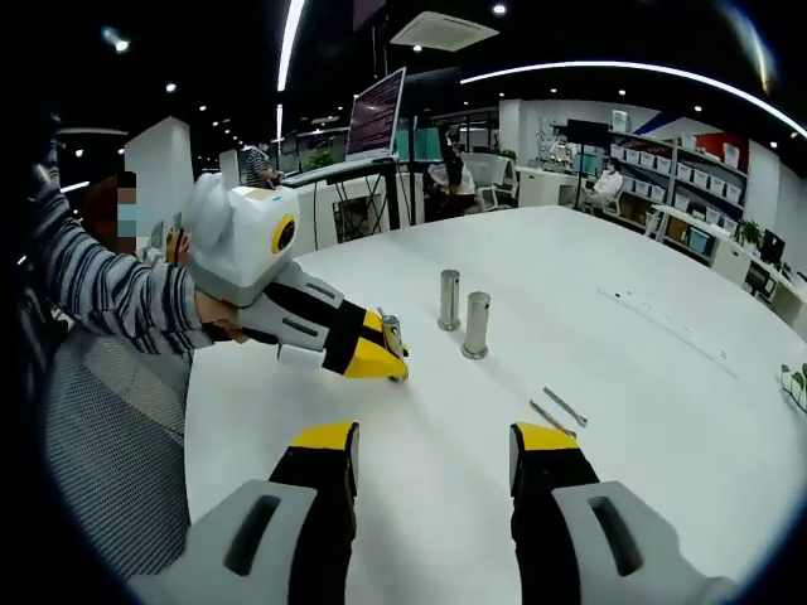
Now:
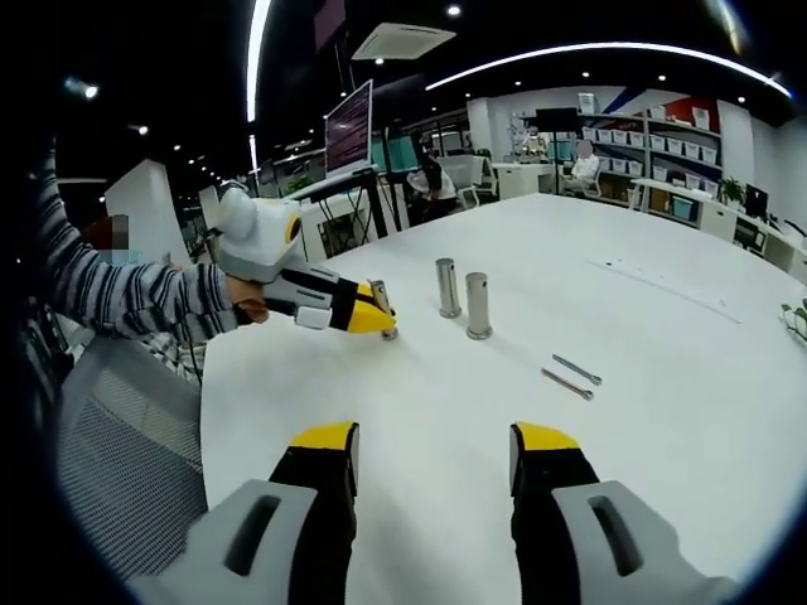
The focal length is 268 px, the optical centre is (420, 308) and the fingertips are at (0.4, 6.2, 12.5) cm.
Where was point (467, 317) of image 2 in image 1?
[464, 333]
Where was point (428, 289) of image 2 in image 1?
[429, 296]
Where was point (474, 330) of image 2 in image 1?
[470, 349]
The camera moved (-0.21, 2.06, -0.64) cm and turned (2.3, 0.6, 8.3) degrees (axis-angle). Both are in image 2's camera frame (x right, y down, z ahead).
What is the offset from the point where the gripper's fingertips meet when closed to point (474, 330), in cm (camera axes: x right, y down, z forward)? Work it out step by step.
Match in image 1: (470, 349)
Lens distortion: small
Without the rotation = (470, 349) rotated by (-2.3, -0.6, -8.3) degrees = (474, 352)
Disparity in y = 352 - 330 = 22 px
Pixels from centre = 352 - 308 = 44 px
Depth = (focal length · move down - pixels from centre · move ahead) / disparity = (268 · 2.06 - 44 · (-0.64)) / 22 = (552.08 - (-28.16)) / 22 = 580.24 / 22 = 26.4 cm
Right of the camera ≈ 5.5 cm
Down from the camera ≈ 2.3 cm
From the fingertips = (right, down, depth) - fingertips = (5.5, 2.3, 26.4) - (0.4, 6.2, 12.5) = (5.1, -3.9, 13.9) cm
Would the fingertips close on that exact spot? no
